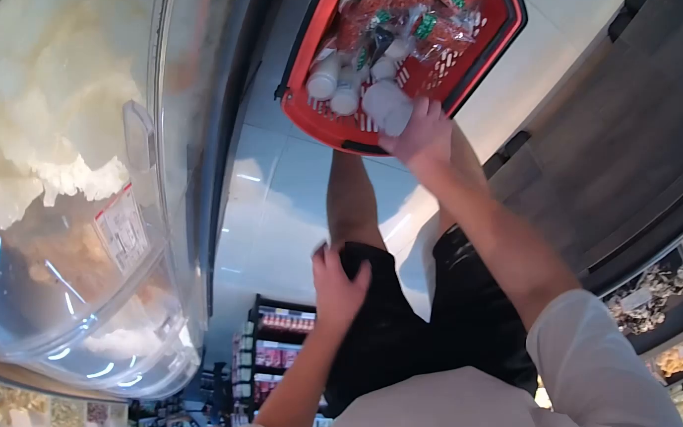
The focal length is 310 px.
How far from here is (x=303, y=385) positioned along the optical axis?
388 millimetres

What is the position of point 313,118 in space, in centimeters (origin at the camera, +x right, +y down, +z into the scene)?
(-5.9, -19.6, 61.2)

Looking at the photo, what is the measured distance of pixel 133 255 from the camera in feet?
0.714

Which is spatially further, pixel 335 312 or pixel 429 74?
pixel 429 74

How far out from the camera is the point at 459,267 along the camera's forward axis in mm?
503

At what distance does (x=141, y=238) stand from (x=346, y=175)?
0.560 m

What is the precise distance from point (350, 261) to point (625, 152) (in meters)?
0.757

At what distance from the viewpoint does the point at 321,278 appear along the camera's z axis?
0.505 metres

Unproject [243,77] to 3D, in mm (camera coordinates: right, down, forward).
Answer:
(-254, -340, 688)

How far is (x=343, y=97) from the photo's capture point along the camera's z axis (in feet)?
2.070

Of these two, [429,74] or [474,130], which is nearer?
[429,74]

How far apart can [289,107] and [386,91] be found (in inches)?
7.23

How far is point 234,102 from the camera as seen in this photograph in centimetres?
75.2

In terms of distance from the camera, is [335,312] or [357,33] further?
[357,33]

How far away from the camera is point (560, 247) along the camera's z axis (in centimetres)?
71.2

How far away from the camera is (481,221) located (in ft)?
1.241

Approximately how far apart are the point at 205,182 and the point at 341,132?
1.132ft

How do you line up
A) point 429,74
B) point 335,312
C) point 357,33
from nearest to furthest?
point 335,312 < point 357,33 < point 429,74

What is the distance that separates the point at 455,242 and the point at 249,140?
32.03 inches

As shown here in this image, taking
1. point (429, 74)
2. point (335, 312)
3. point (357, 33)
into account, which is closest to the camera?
point (335, 312)

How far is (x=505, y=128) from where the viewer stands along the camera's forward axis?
997mm

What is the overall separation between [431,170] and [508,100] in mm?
728

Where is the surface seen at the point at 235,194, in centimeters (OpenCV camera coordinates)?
(-47.5, -8.2, 130.9)
